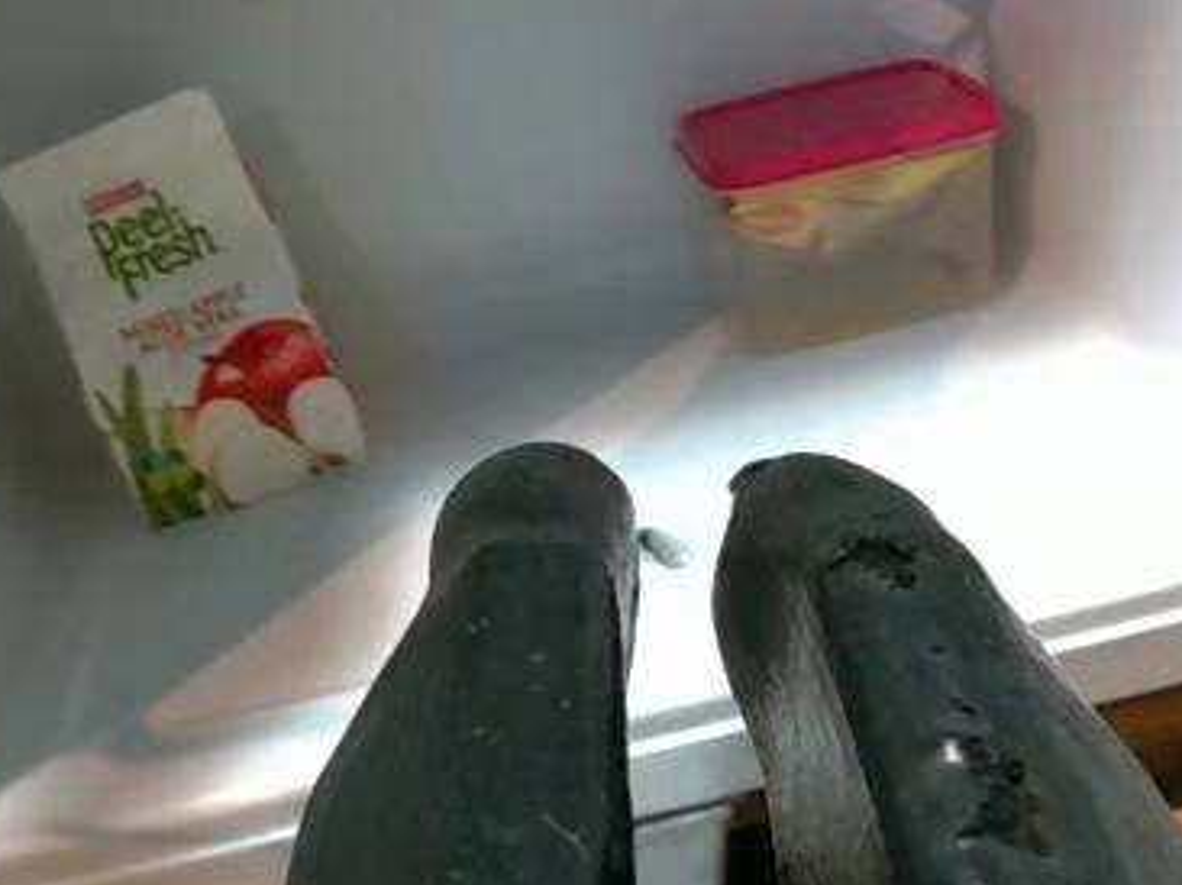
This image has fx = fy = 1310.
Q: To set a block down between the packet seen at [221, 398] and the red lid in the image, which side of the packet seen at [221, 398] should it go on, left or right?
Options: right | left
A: right
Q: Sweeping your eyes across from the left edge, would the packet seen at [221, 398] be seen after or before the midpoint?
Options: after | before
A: before
